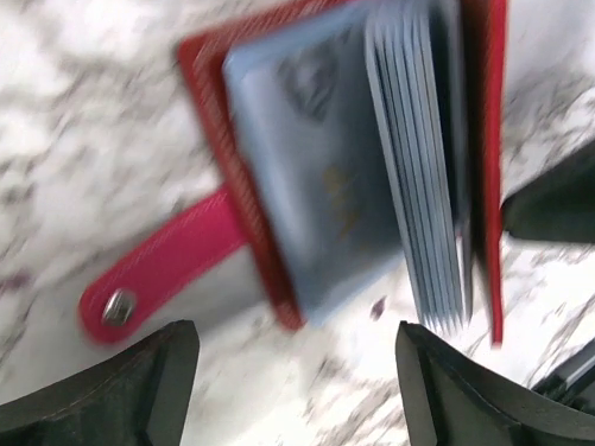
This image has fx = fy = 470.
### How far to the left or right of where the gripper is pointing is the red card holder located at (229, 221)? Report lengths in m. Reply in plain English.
To be in line with the red card holder located at (229, 221), the fingertips should slide 0.021 m to the left.

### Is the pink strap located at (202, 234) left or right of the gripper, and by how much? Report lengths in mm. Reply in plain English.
Taken left-right from the claw, the pink strap located at (202, 234) is located 28 mm to the left.

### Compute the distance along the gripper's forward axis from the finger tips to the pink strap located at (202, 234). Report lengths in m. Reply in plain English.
Along where the gripper points, the separation between its tips and the pink strap located at (202, 234) is 0.021 m.

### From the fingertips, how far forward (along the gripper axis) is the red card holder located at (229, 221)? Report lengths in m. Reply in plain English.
The approach depth from the fingertips to the red card holder located at (229, 221) is about 0.027 m.

